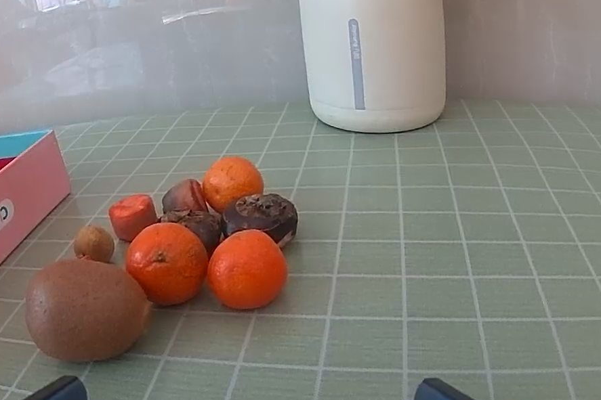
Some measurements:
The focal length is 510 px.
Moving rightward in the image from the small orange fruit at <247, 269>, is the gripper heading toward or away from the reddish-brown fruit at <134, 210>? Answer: Away from.
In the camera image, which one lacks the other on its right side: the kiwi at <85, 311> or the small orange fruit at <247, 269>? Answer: The small orange fruit.
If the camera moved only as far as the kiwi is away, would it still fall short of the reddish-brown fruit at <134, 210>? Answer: Yes.
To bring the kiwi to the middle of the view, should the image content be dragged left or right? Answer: Right.
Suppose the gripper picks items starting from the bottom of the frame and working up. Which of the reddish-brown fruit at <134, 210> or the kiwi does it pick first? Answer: The kiwi.
